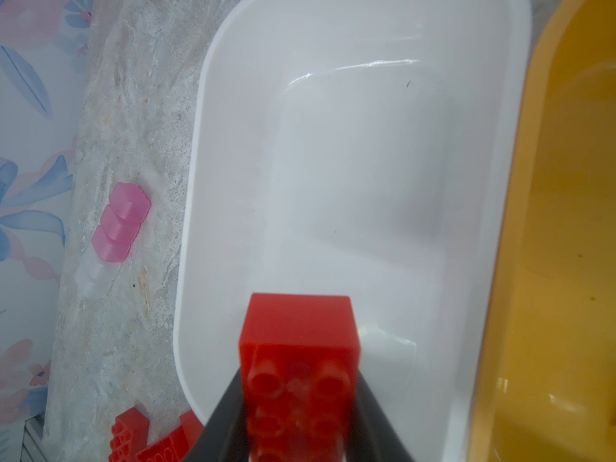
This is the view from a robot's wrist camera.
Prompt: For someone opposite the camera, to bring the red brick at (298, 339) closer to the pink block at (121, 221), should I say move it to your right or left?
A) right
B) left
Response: A) right

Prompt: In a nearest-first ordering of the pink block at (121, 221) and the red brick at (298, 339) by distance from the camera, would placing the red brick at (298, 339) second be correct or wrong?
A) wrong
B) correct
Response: A) wrong

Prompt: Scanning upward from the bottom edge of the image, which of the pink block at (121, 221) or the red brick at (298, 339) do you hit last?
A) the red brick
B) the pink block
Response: B) the pink block

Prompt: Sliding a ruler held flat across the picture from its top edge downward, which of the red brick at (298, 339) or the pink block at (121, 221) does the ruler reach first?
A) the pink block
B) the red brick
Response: A) the pink block

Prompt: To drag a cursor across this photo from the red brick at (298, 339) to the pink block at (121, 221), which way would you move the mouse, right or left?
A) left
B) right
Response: A) left

